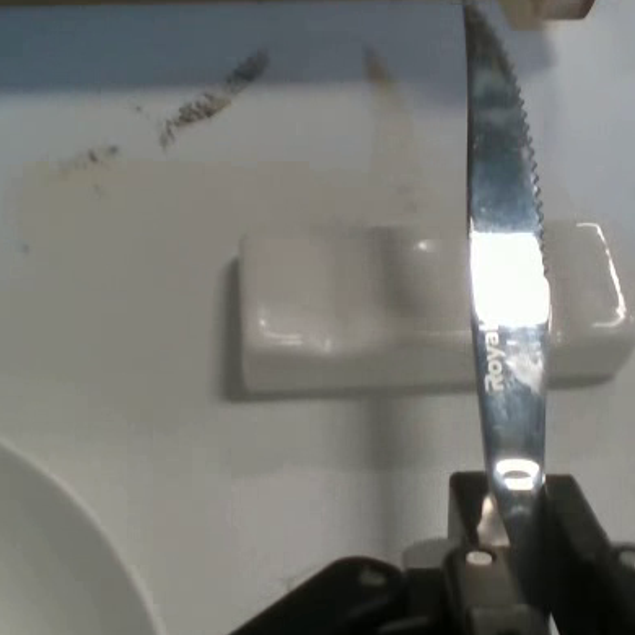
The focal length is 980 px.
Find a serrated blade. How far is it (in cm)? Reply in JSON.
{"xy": [507, 259], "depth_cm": 19.1}
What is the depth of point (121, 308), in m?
0.27
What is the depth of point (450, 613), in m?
0.13
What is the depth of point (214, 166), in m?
0.29
